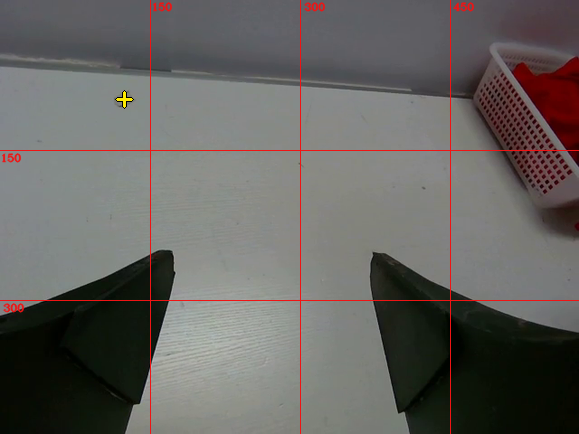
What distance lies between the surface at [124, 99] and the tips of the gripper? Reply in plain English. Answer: The distance from the fingertips to the surface at [124, 99] is 44.9 cm.
